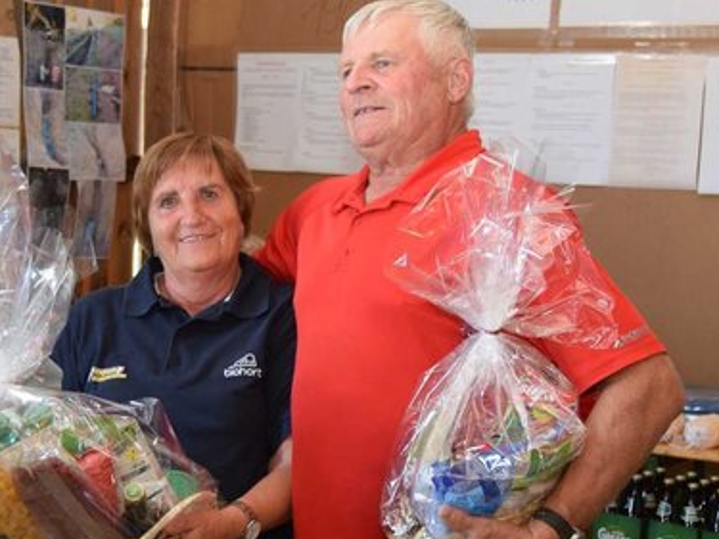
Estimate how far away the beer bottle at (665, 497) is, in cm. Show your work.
Edge pixels: (669, 477), (662, 522)
Physical span ≈ 13.0 cm
Span in pixels = √((669 − 662)² + (522 − 477)²) = 46 px
Focal length ≈ 1320 px
Depth = focal length × physical span ÷ span in pixels = 1320 × 13.0 ÷ 46 = 373.0 cm
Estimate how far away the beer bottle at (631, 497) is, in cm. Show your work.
Edge pixels: (641, 471), (637, 518)
Physical span ≈ 13.8 cm
Span in pixels = √((641 − 637)² + (518 − 471)²) = 47 px
Depth = focal length × physical span ÷ span in pixels = 1320 × 13.8 ÷ 47 = 387.6 cm
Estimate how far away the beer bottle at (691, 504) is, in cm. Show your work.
Edge pixels: (696, 482), (690, 527)
Physical span ≈ 12.9 cm
Span in pixels = √((696 − 690)² + (527 − 482)²) = 45 px
Depth = focal length × physical span ÷ span in pixels = 1320 × 12.9 ÷ 45 = 378.4 cm
